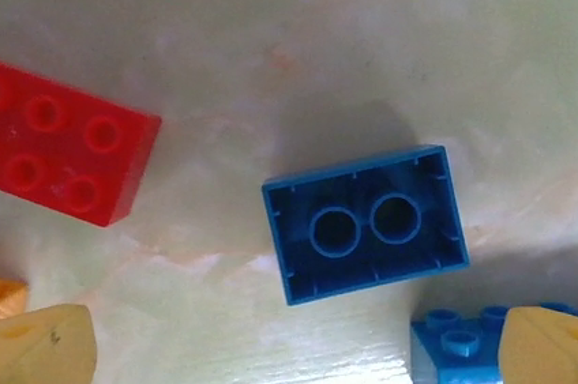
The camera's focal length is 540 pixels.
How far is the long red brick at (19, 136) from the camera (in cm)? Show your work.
Real size ≈ 3.1 cm
Endpoints: (1, 189), (40, 77)
Size in the image = √((40 − 1)² + (189 − 77)²) = 119 px
Distance from the camera = focal length × real size / size in the image = 540 × 3.1 / 119 = 14.1 cm
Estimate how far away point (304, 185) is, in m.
0.142
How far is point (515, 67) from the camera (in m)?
0.158
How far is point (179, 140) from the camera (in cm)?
15.9
